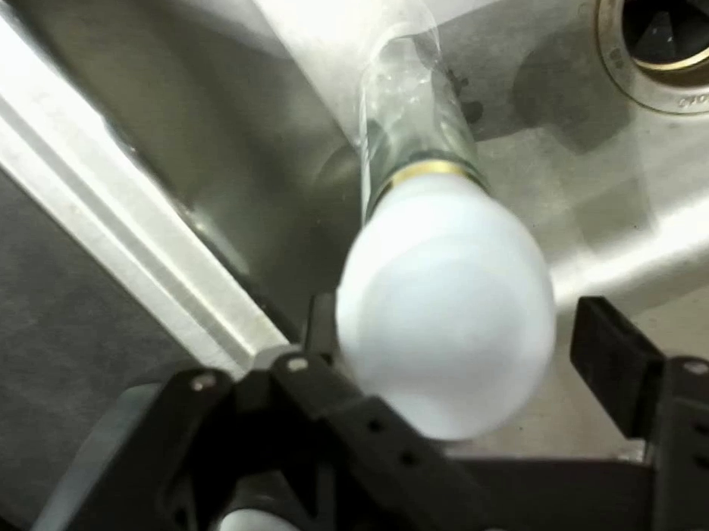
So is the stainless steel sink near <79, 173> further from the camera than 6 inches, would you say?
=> Yes.
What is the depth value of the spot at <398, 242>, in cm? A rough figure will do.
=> Around 12 centimeters.
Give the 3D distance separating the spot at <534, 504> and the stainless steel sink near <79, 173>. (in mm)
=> Around 190 millimeters.
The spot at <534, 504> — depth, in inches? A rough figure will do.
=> Around 3 inches.
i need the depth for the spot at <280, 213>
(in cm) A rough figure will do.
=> Around 28 centimeters.
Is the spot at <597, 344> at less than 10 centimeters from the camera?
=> No.
